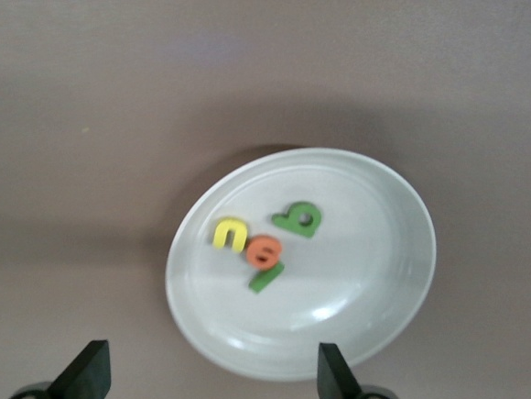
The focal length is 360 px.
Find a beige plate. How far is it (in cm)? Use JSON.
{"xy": [375, 304], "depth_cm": 29.3}
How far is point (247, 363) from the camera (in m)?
0.30
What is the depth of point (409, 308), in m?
0.28
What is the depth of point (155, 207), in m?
0.26
